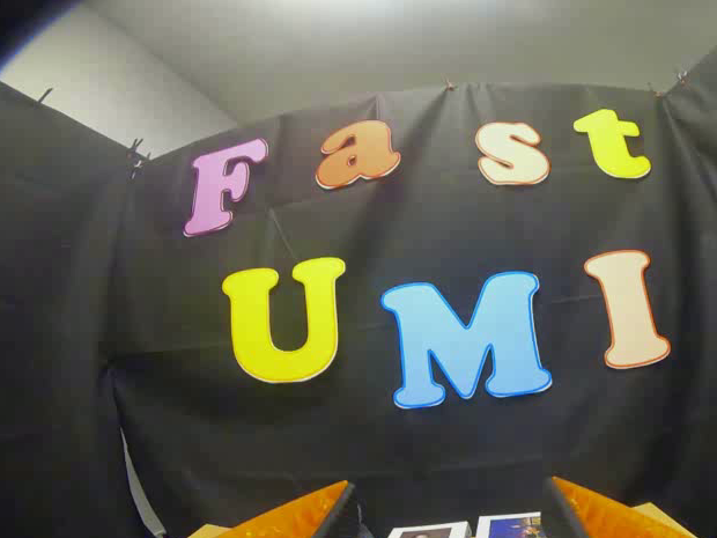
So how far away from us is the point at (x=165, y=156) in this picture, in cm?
About 148.2 cm

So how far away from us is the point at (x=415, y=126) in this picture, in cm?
About 109.6 cm

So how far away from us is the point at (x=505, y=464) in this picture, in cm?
About 67.3 cm

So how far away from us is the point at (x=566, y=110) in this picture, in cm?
About 95.6 cm

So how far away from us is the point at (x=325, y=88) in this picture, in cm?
About 249.8 cm

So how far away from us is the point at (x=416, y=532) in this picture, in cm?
About 56.2 cm

